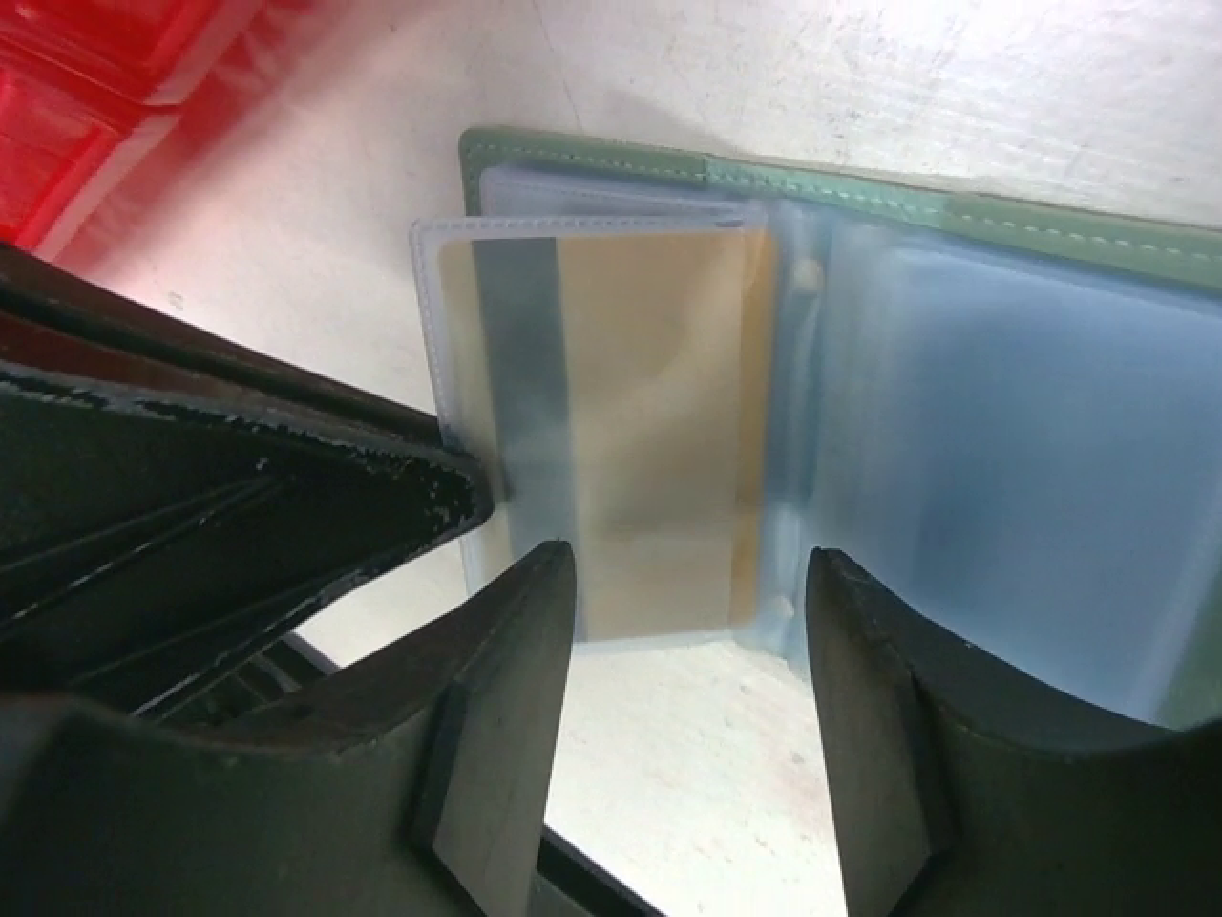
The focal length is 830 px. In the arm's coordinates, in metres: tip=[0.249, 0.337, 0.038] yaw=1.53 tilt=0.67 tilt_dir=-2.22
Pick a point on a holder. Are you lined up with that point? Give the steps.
Holder: pixel (1123, 239)
Spot straight below the gripper: (730, 520)
Error right in the picture ≈ 0.055 m
Error up in the picture ≈ 0.059 m
Picture right, in the arm's axes = (cos(yaw), sin(yaw)) = (cos(1.53), sin(1.53)) = (0.041, 0.999)
Picture up, in the arm's axes = (-sin(yaw), cos(yaw)) = (-0.999, 0.041)
Move = error right × picture right + error up × picture up = 0.055 × (0.041, 0.999) + 0.059 × (-0.999, 0.041) = (-0.057, 0.057) m
Target = tip + move = (0.249, 0.337) + (-0.057, 0.057) = (0.192, 0.394) m
Distance to move = √((-0.057)² + 0.057²) = 0.081 m
Lined up (within 0.02 m)? 0.081 ≥ 0.02, so no
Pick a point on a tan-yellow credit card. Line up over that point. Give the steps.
Tan-yellow credit card: pixel (655, 421)
Spot straight below the gripper: (730, 520)
Error right in the picture ≈ -0.011 m
Error up in the picture ≈ 0.022 m
Picture right, in the arm's axes = (cos(yaw), sin(yaw)) = (cos(1.53), sin(1.53)) = (0.041, 0.999)
Picture up, in the arm's axes = (-sin(yaw), cos(yaw)) = (-0.999, 0.041)
Move = error right × picture right + error up × picture up = -0.011 × (0.041, 0.999) + 0.022 × (-0.999, 0.041) = (-0.022, -0.010) m
Target = tip + move = (0.249, 0.337) + (-0.022, -0.010) = (0.227, 0.327) m
Distance to move = √((-0.022)² + (-0.010)²) = 0.024 m
Already lined up (within 0.02 m)? 0.024 ≥ 0.02, so no
